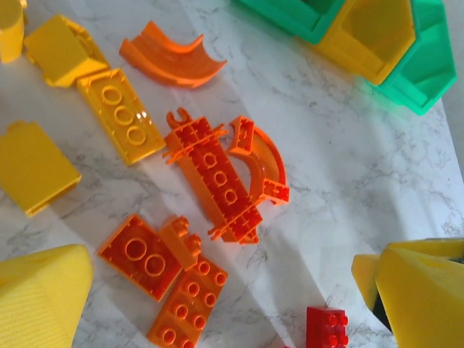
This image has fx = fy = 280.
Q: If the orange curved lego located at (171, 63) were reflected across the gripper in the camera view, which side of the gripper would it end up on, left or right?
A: right
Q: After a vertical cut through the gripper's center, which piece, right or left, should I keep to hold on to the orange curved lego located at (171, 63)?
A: left
